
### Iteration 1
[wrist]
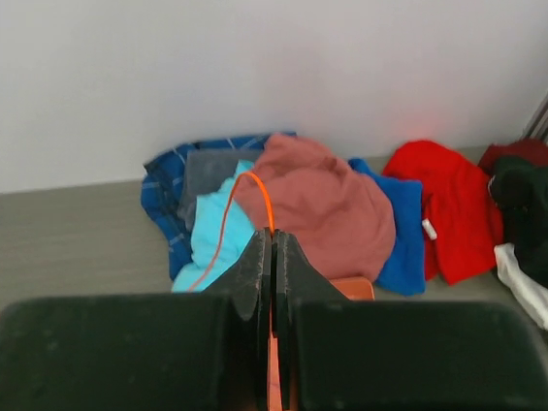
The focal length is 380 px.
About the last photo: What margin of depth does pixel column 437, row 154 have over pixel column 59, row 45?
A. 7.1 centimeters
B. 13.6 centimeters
B

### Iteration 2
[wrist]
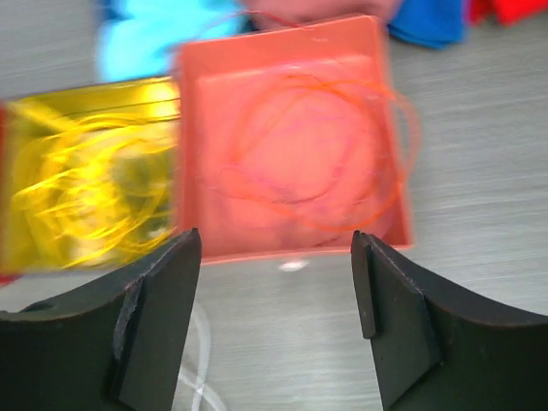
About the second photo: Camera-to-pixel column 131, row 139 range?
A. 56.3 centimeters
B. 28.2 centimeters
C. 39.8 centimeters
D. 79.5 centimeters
C
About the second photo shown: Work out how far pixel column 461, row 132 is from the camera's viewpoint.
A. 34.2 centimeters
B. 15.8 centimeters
A
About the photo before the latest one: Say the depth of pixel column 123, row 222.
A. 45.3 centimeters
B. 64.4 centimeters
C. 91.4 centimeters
B
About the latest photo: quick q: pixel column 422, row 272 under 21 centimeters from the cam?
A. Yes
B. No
A
